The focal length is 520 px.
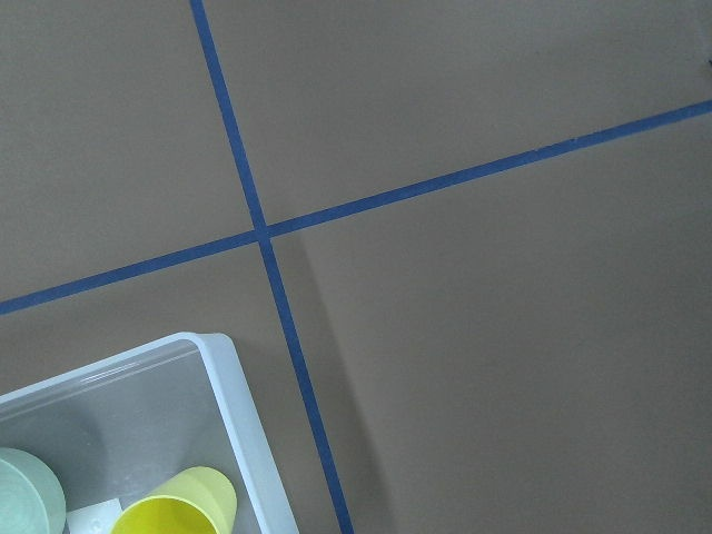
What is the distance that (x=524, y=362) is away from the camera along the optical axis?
1.373 ft

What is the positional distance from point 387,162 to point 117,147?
0.746ft

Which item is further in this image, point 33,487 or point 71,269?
point 71,269

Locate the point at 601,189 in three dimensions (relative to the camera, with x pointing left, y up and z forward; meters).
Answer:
(-0.199, 0.066, 0.421)

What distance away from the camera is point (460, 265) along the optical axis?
1.386 feet

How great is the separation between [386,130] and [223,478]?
0.305m

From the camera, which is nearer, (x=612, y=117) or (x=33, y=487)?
(x=33, y=487)

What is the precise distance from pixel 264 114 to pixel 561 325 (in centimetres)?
30.0

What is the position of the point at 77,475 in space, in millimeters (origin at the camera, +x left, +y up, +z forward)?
(226, -166, 417)

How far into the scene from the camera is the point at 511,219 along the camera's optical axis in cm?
42.3

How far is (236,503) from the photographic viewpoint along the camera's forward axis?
393 millimetres

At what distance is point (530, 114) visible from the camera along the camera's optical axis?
1.394 ft

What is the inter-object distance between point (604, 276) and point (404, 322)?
16.6 centimetres

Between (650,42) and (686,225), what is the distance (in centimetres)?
15.3

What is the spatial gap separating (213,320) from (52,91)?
0.787ft

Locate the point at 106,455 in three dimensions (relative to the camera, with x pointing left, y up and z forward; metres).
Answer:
(0.202, -0.150, 0.417)

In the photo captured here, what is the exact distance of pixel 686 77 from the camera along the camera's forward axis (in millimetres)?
419

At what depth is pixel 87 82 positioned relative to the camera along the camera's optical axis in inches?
17.22

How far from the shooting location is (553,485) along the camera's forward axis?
1.358 feet

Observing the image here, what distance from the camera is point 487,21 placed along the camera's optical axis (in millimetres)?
429
